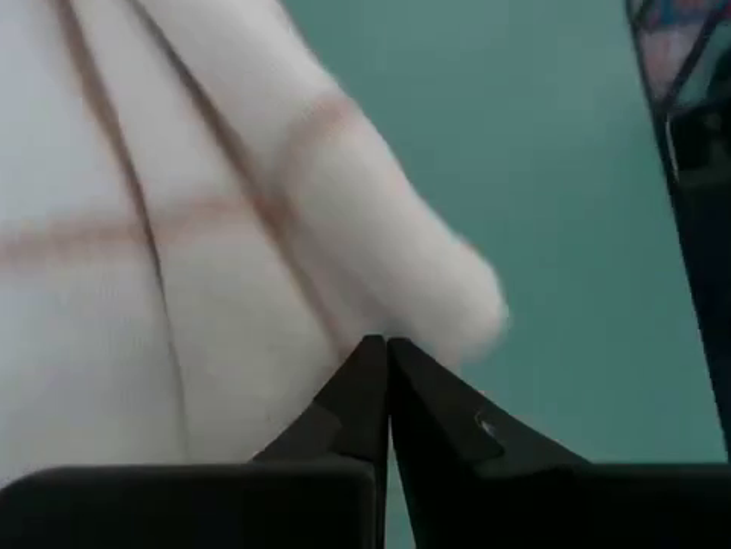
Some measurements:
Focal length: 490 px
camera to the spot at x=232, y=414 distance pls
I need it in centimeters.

12.2 centimeters

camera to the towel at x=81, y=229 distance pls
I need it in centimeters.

12.6 centimeters

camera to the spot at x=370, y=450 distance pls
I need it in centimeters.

6.1 centimeters

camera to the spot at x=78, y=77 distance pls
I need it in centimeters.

13.4 centimeters

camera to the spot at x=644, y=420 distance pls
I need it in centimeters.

23.2 centimeters

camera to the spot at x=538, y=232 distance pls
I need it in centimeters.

21.2 centimeters

